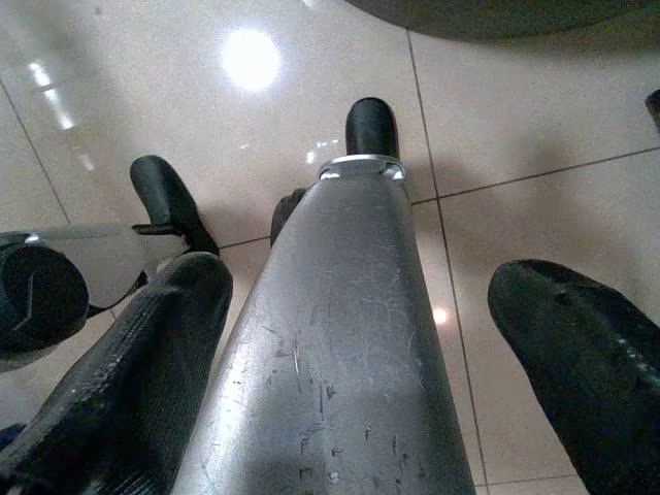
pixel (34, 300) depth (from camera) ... 30 cm
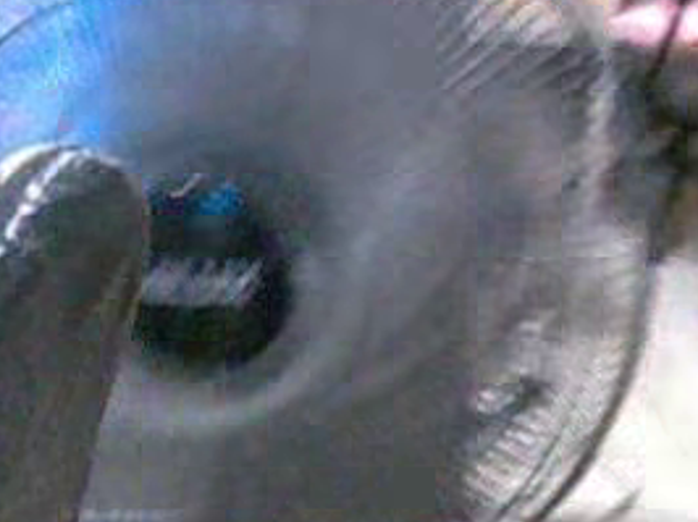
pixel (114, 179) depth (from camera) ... 10 cm
